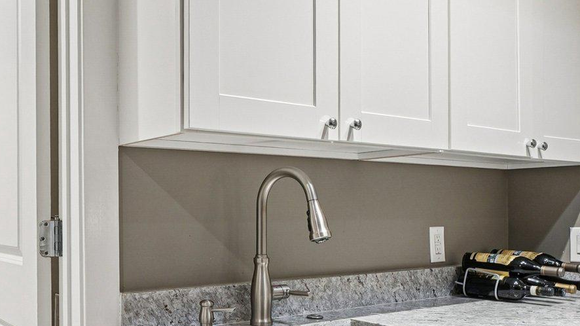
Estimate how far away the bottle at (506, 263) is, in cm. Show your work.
Endpoints: (461, 260), (562, 266)
True size ≈ 33.0 cm
Size in pixels = √((562 − 461)² + (266 − 260)²) = 101 px
Focal length ≈ 600 px
Distance from the camera = focal length × true size / size in pixels = 600 × 33.0 / 101 = 196.0 cm
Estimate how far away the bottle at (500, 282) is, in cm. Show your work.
Endpoints: (455, 280), (556, 294)
True size ≈ 35.0 cm
Size in pixels = √((556 − 455)² + (294 − 280)²) = 102 px
Distance from the camera = focal length × true size / size in pixels = 600 × 35.0 / 102 = 205.9 cm
